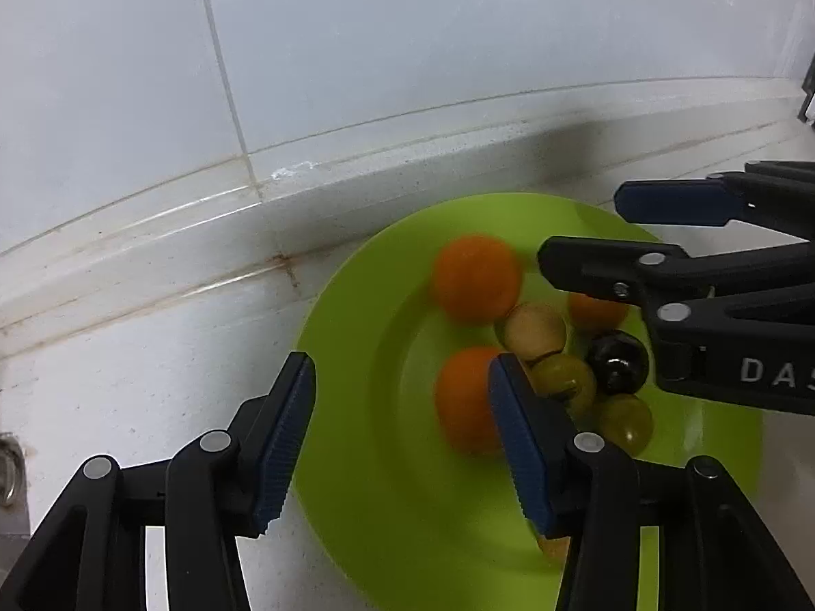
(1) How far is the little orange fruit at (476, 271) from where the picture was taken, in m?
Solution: 0.174 m.
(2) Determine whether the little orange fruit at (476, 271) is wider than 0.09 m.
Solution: No.
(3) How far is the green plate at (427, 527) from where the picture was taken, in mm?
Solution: 128 mm.
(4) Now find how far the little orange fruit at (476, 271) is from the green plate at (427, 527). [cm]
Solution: 10.4 cm.
